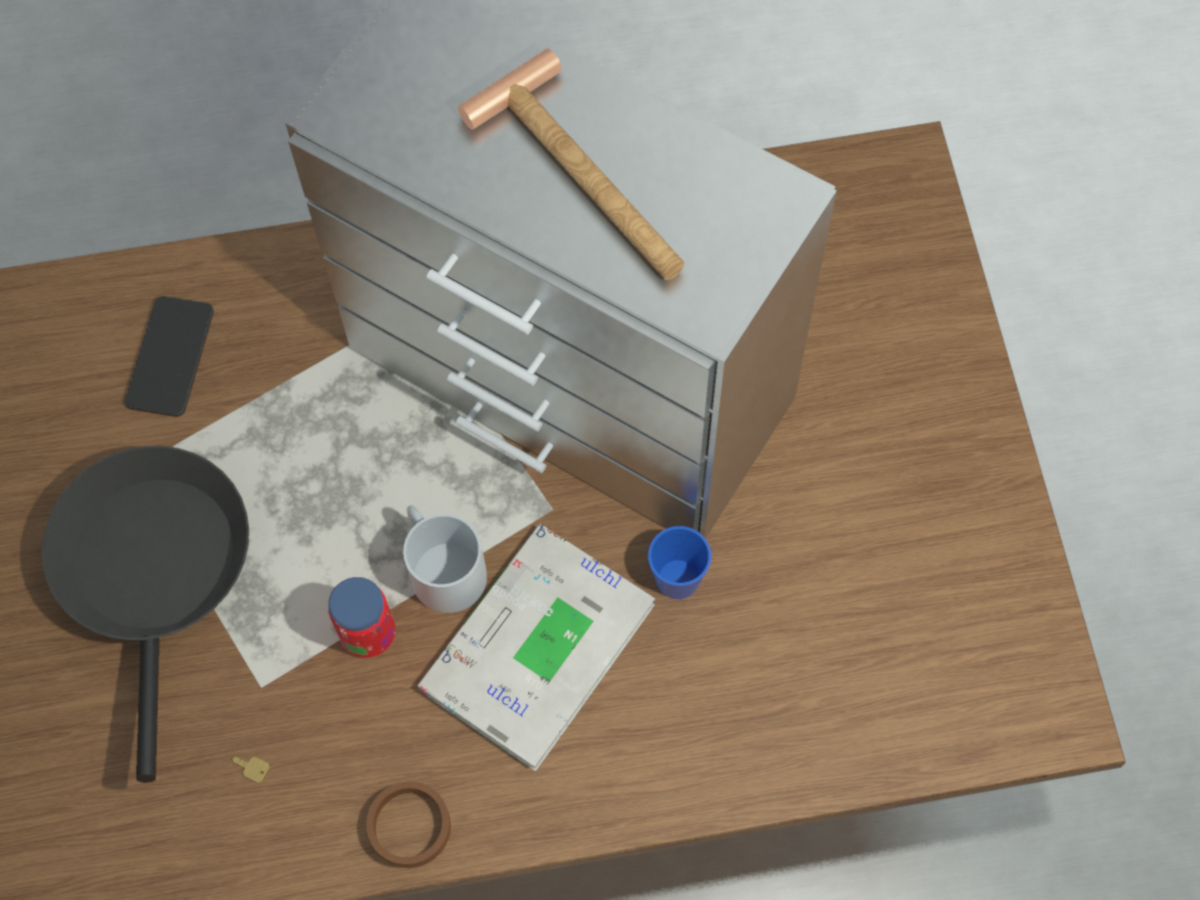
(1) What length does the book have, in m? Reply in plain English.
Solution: 0.24 metres end to end.
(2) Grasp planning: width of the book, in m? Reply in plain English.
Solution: That'd be about 0.16 metres.
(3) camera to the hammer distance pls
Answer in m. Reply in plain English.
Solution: About 1.84 metres.
